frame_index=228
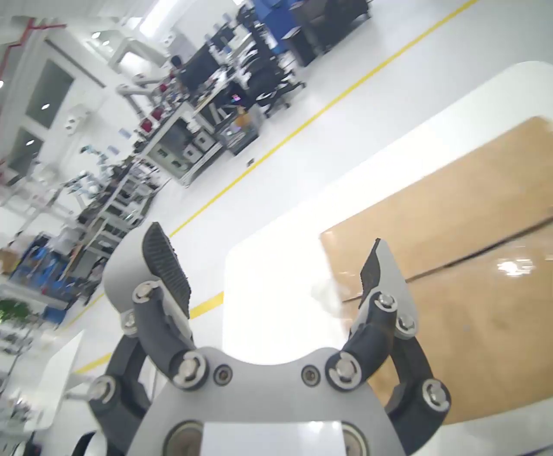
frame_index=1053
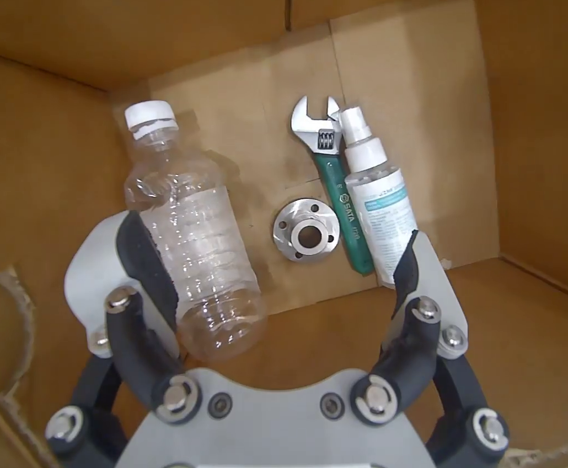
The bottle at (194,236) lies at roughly 0.17 metres from the camera.
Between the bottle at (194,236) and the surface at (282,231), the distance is 0.07 metres.
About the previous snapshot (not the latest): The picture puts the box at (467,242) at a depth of 0.20 metres.
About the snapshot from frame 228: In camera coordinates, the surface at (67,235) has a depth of 4.26 metres.
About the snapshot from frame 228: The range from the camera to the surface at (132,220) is 4.44 metres.
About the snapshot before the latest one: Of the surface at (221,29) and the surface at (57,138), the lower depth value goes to the surface at (221,29).
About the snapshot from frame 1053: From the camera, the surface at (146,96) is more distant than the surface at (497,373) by 0.05 metres.
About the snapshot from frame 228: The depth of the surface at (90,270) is 4.30 metres.
